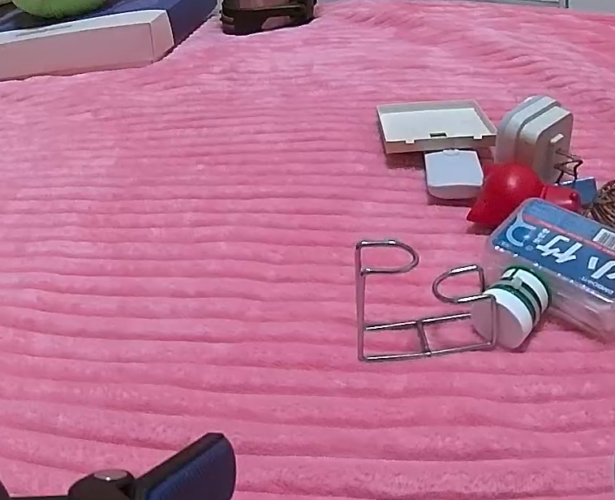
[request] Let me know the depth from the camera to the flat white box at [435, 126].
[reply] 47.2 cm
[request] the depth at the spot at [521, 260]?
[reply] 30.1 cm
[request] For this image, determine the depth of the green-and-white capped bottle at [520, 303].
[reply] 27.9 cm
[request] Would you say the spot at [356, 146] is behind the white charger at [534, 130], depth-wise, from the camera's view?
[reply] Yes
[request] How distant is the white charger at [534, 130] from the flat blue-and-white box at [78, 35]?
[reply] 59.4 cm
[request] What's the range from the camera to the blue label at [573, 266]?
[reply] 28.8 cm
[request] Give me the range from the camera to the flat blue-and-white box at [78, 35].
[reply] 70.8 cm
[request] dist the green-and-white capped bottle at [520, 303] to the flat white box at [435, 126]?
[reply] 23.0 cm
